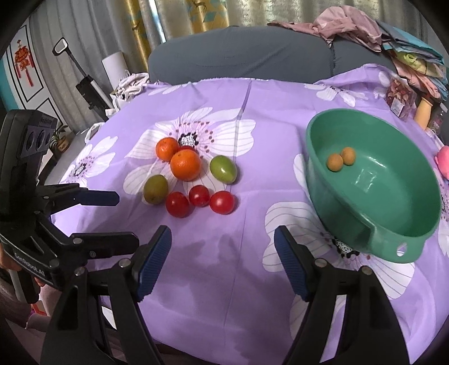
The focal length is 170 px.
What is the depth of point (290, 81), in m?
0.49
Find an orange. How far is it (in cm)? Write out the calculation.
Location: (186, 161)
Opposite edges: (185, 149), (185, 180)
Size in the image = 180 - 149 = 31 px
True size ≈ 4.4 cm
Depth = focal length × true size / size in the image = 170 × 4.4 / 31 = 24.1 cm
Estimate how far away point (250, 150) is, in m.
0.25
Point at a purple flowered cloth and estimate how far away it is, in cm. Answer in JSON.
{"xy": [223, 302], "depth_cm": 12.2}
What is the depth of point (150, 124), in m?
0.37
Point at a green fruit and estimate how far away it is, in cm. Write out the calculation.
Location: (223, 169)
Opposite edges: (211, 159), (235, 179)
Size in the image = √((235 - 211)² + (179 - 159)²) = 31 px
True size ≈ 4.2 cm
Depth = focal length × true size / size in the image = 170 × 4.2 / 31 = 23.0 cm
